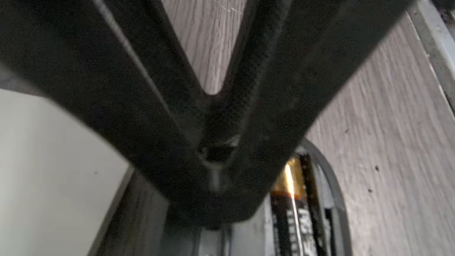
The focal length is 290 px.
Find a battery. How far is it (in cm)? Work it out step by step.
Location: (296, 250)
Opposite edges: (274, 232), (313, 227)
Size in pixels = √((313 − 274)² + (232 − 227)²) = 39 px
Real size ≈ 1.1 cm
Depth = focal length × real size / size in pixels = 290 × 1.1 / 39 = 8.2 cm
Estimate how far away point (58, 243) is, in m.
0.10
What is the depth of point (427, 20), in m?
0.18
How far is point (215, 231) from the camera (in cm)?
7.8
